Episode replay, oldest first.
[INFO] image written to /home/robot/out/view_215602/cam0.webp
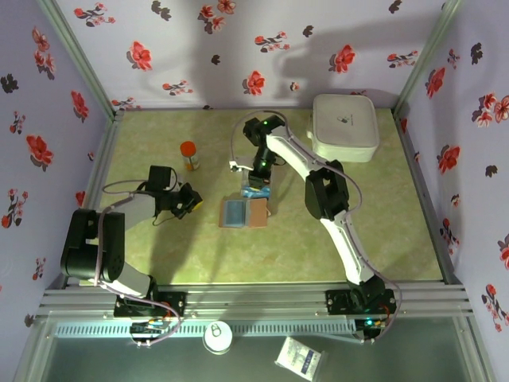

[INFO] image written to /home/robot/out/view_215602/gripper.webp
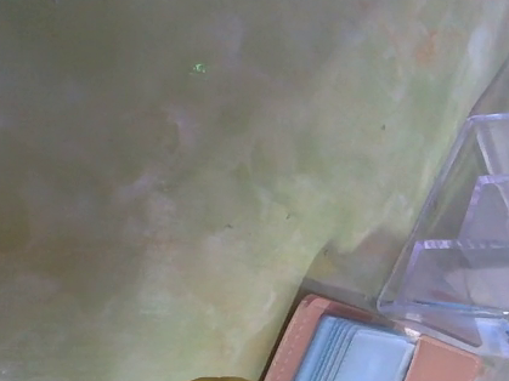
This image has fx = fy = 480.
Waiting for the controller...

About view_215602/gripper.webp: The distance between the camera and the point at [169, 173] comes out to 4 inches.
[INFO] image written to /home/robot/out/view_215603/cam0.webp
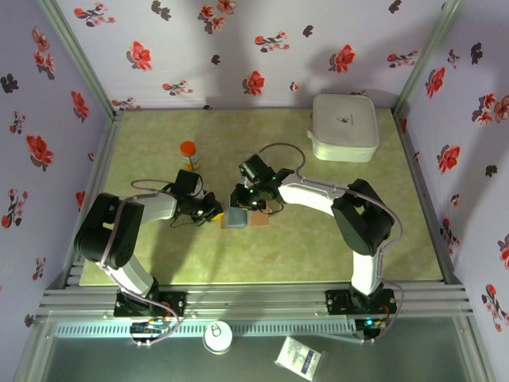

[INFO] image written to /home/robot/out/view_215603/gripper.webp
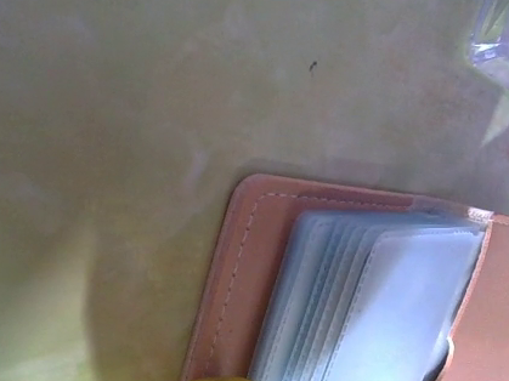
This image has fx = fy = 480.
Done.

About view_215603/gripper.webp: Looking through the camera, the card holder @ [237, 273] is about 3 inches away.
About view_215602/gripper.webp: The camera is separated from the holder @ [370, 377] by 7 inches.
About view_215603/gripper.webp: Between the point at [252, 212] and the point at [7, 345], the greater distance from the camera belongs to the point at [252, 212].
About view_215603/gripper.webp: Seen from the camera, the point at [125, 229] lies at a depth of 3 inches.
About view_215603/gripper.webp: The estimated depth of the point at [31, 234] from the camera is 2 inches.
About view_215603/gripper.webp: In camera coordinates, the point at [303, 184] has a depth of 4 inches.
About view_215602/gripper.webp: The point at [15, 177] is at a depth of 3 inches.
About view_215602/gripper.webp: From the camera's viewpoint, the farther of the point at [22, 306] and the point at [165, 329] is the point at [165, 329].
